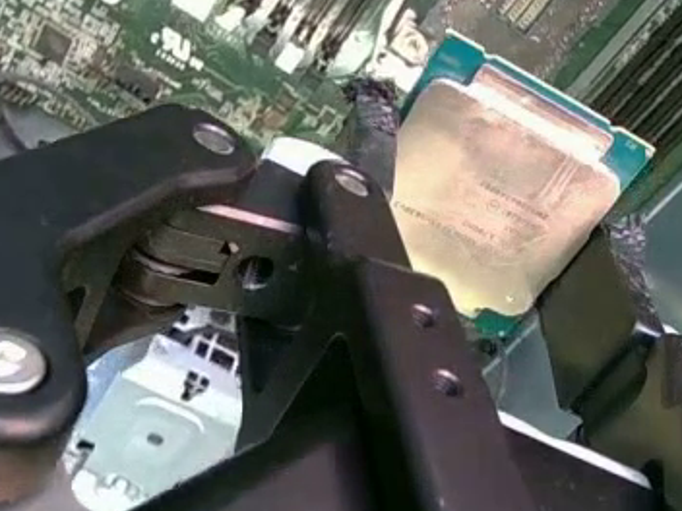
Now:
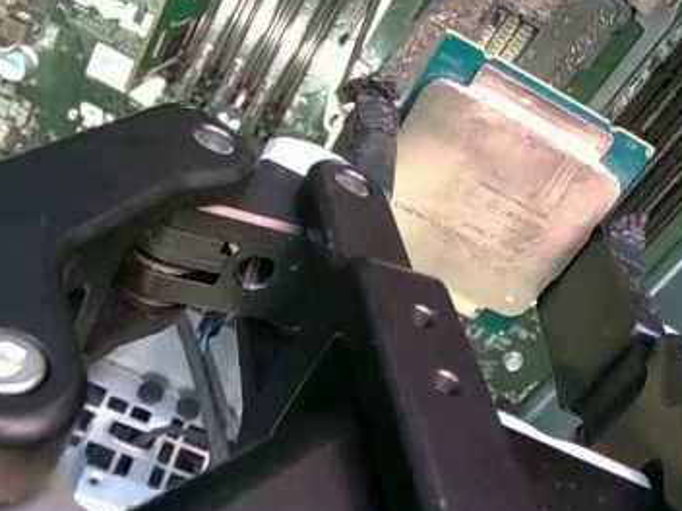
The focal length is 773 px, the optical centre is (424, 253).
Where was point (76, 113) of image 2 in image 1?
[158, 37]
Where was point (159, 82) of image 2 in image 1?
[240, 11]
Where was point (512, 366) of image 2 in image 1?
hidden
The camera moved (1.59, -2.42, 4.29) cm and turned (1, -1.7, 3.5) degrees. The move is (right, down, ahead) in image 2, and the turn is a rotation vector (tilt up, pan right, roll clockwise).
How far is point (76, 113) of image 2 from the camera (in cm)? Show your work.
Match in image 1: (158, 37)
Lens distortion: small
Without the rotation = (158, 37) rotated by (-1, 1.7, -3.5) degrees = (172, 69)
Shift in x = 172 − 76 = 96 px
Pixels from centre = 172 − 424 = -252 px
Depth = (focal length × move right − pixels from centre × move ahead) ÷ shift = (773 × 1.59 − (-252) × 4.29) ÷ 96 = (1229.07 − (-1081.08)) ÷ 96 = 2310.15 ÷ 96 = 24.1 cm
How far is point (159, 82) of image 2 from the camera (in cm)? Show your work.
Match in image 1: (240, 11)
Lens distortion: small
Without the rotation = (240, 11) rotated by (-1, 1.7, -3.5) degrees = (251, 38)
Shift in x = 251 − 159 = 92 px
Pixels from centre = 251 − 424 = -173 px
Depth = (focal length × move right − pixels from centre × move ahead) ÷ shift = (773 × 1.59 − (-173) × 4.29) ÷ 92 = (1229.07 − (-742.17)) ÷ 92 = 1971.24 ÷ 92 = 21.4 cm
